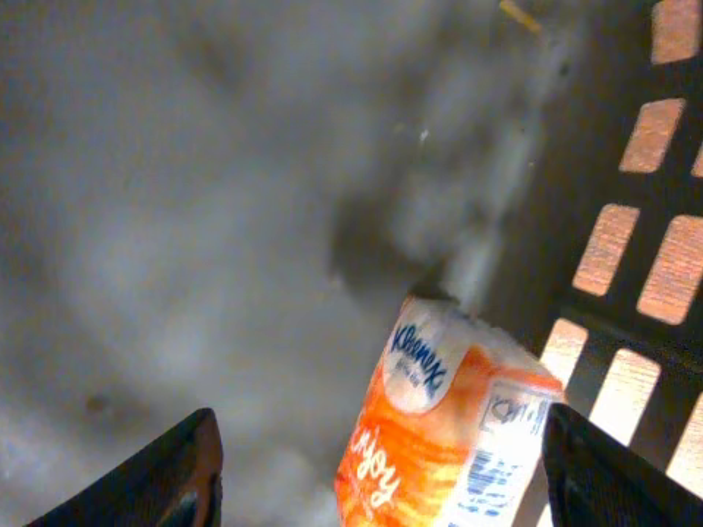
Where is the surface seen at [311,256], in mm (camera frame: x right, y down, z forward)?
(-12, -2, 151)

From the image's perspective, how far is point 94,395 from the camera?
140 mm

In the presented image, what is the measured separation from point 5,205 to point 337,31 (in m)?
0.099

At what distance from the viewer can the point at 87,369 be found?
13.9cm

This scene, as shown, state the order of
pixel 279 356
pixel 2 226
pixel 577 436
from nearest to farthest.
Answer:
pixel 577 436
pixel 2 226
pixel 279 356

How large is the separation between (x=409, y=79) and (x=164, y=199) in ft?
0.269

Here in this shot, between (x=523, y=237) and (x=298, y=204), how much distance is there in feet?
0.280

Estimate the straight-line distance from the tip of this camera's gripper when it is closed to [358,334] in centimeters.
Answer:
6.8

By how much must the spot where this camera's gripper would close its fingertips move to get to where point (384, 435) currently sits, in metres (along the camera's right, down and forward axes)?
(0.003, 0.015, 0.039)

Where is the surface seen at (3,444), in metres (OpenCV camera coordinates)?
(-0.095, 0.050, 0.137)

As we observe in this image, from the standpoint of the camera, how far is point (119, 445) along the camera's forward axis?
0.472ft

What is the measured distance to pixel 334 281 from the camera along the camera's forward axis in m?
0.156

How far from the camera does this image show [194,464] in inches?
3.30

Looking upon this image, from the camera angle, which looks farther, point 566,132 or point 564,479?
point 566,132

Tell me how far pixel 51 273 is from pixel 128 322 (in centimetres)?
2.3

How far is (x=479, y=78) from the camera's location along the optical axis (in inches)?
6.17

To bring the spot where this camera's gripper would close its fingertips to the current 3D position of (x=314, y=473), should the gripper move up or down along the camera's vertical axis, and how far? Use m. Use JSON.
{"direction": "down", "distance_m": 0.039}

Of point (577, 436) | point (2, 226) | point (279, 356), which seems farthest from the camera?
point (279, 356)

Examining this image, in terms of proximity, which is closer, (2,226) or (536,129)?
(2,226)

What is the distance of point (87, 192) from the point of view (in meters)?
0.130

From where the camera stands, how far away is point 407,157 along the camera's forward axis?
0.515 feet

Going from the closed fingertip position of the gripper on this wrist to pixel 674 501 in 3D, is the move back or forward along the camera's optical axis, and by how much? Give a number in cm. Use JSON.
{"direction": "back", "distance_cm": 3.6}

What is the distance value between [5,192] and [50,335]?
0.128 feet

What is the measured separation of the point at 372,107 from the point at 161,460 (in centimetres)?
11.3

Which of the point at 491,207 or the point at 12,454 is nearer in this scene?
the point at 12,454

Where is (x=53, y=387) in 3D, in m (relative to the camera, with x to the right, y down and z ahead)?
(-0.082, 0.034, 0.137)

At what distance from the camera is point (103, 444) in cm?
14.3
